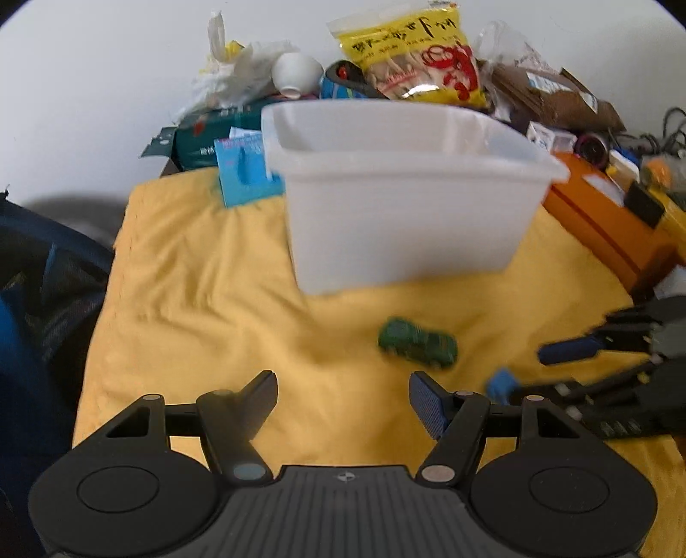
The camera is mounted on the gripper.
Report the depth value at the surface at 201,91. Measured from the camera, the surface at 201,91 is 42.1 centimetres away.
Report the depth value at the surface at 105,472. Measured from the camera, the surface at 105,472 is 4.8 centimetres away.
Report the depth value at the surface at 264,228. Measured from the camera, the surface at 264,228 is 35.2 centimetres away.
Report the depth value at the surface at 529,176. Measured from the camera, the surface at 529,176 is 22.1 centimetres away.
